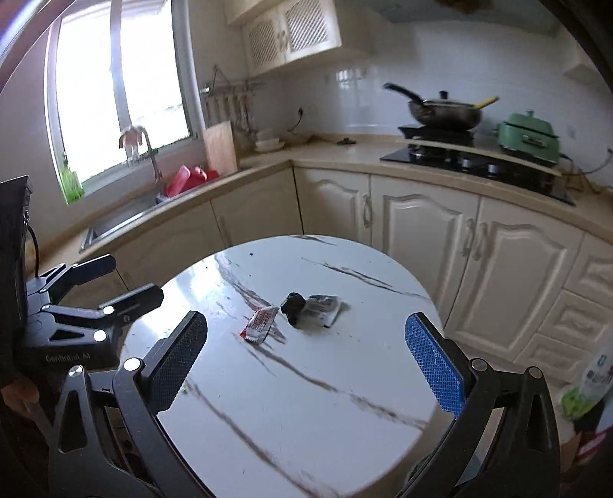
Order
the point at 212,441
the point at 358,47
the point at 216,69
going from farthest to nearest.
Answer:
1. the point at 216,69
2. the point at 358,47
3. the point at 212,441

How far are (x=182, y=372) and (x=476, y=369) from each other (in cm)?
11.5

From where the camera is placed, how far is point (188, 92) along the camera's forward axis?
111.4cm

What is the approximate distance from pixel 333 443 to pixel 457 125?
36.38 inches

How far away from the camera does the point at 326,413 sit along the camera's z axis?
8.77 inches

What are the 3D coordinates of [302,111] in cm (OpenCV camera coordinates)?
(-1.7, -97.2, 148.9)

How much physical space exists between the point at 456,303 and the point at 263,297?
30.23 inches

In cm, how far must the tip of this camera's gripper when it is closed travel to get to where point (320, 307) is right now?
23.4

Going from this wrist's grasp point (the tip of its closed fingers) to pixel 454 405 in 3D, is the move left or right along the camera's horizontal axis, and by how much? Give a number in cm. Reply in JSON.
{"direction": "right", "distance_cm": 5.2}

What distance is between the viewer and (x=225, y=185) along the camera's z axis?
2.786ft

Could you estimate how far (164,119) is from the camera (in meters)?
1.120

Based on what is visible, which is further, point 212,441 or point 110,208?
point 110,208

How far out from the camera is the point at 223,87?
116.4 centimetres

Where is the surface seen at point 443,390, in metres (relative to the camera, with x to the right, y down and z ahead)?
(0.053, 0.055, 0.069)

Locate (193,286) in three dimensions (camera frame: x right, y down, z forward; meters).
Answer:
(-0.242, 0.082, 0.472)

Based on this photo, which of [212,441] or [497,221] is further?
[497,221]

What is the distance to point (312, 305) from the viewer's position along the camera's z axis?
1.173 ft

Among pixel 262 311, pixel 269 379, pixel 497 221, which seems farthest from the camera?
pixel 497 221

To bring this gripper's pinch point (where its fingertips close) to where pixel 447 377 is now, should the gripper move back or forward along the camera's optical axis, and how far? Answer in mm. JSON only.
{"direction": "back", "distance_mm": 62}

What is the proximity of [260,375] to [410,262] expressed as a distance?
753 mm

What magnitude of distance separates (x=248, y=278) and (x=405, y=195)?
22.86 inches

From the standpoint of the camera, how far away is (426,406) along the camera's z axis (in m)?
0.200

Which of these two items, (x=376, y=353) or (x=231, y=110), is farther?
(x=231, y=110)

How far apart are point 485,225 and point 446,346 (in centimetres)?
71.1

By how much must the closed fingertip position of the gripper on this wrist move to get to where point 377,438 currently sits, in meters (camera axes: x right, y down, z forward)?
(0.076, 0.164, 0.054)

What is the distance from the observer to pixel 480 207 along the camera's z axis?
56.3 centimetres

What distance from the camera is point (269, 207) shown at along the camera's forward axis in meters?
1.037
